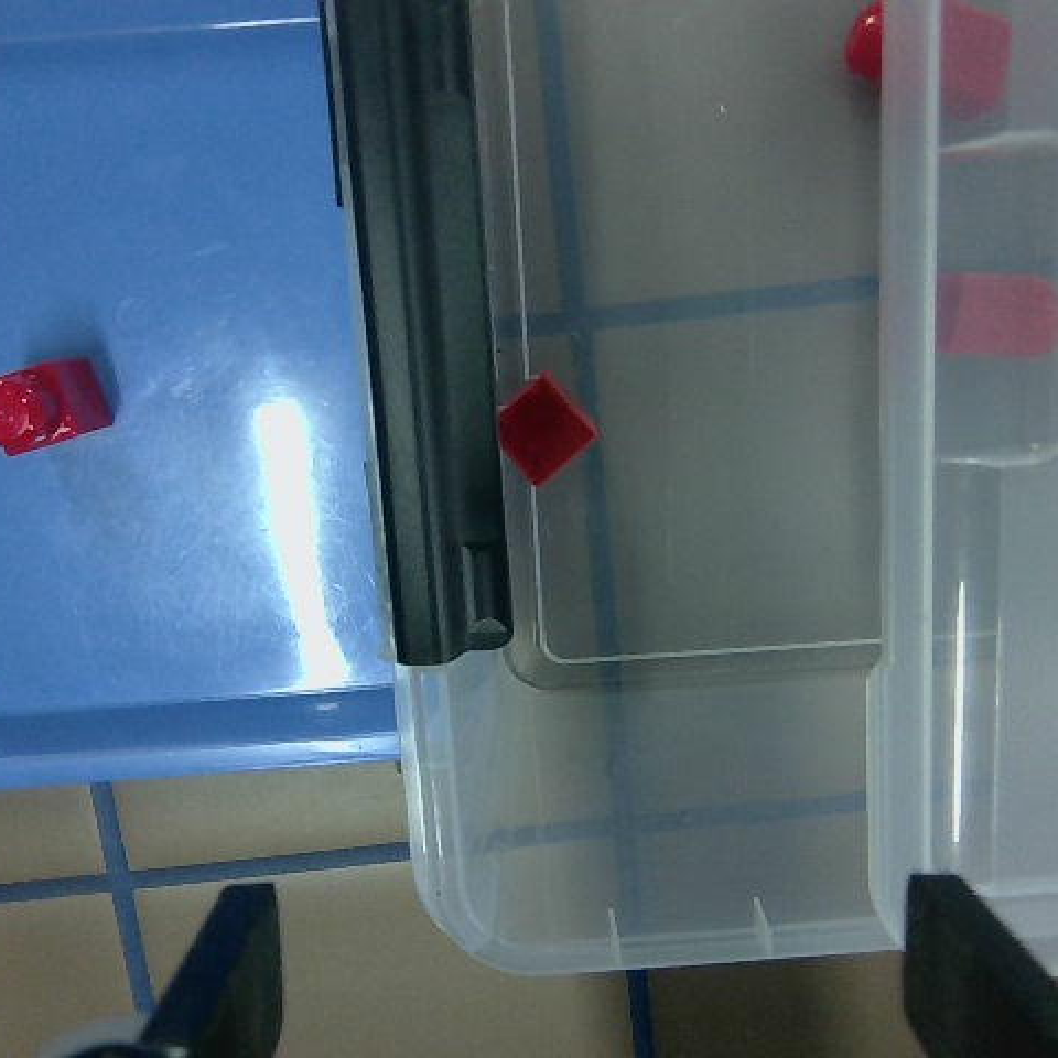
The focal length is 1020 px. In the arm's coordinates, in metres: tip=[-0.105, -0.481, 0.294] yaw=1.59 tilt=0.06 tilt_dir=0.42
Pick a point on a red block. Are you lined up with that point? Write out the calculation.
Red block: pixel (42, 406)
Spot straight below the gripper: (523, 553)
Gap right in the picture ≈ -0.184 m
Gap up in the picture ≈ 0.072 m
Picture right, in the arm's axes = (cos(yaw), sin(yaw)) = (cos(1.59), sin(1.59)) = (-0.019, 1.000)
Picture up, in the arm's axes = (-sin(yaw), cos(yaw)) = (-1.000, -0.019)
Move = gap right · picture right + gap up · picture up = -0.184 · (-0.019, 1.000) + 0.072 · (-1.000, -0.019) = (-0.069, -0.185) m
New position = tip + move = (-0.105, -0.481) + (-0.069, -0.185) = (-0.174, -0.666) m
Length of the move = √((-0.069)² + (-0.185)²) = 0.197 m
Lined up (within 0.02 m)? 0.197 ≥ 0.02, so no
